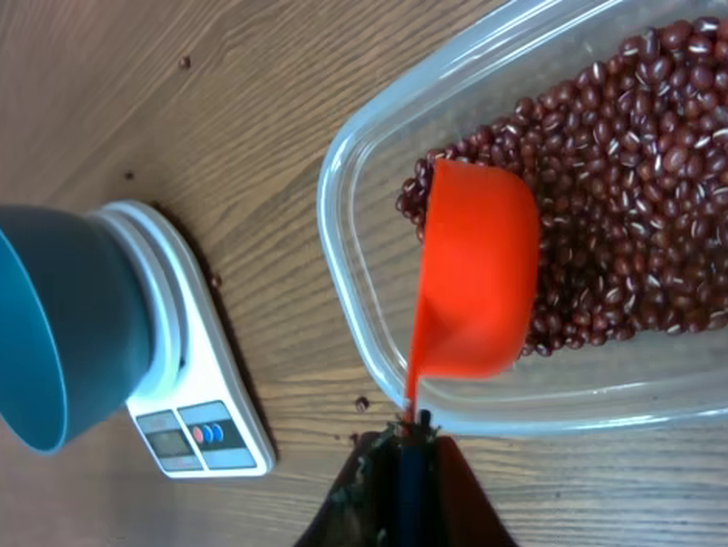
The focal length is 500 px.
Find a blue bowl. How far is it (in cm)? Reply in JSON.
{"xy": [48, 309], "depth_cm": 26.7}
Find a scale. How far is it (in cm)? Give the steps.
Location: (197, 423)
Edge pixels: (110, 203), (219, 477)
Apparent size = √((219 − 110)² + (477 − 203)²) = 295 px
Actual size ≈ 21.7 cm
Distance = focal length × actual size ÷ apparent size = 500 × 21.7 ÷ 295 = 36.8 cm
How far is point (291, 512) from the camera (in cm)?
36.4
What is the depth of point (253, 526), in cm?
39.8
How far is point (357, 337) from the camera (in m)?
0.185
